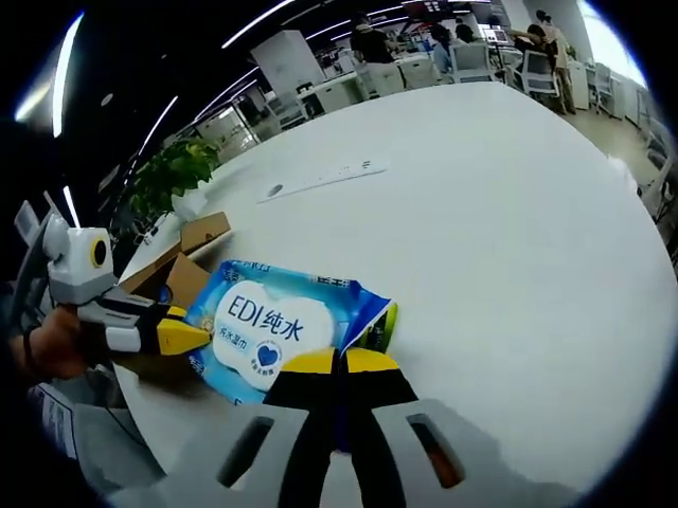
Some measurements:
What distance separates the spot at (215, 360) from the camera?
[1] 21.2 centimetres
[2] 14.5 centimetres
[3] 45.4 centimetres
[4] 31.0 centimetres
2

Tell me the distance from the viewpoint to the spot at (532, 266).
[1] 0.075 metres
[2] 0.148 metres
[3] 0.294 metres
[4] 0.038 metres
2

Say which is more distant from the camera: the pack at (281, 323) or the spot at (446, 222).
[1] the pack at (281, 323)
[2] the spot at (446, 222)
2

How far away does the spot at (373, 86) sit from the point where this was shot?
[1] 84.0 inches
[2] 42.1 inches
1

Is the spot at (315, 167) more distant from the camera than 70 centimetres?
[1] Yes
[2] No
2

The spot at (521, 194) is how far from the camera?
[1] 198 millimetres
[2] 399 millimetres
1

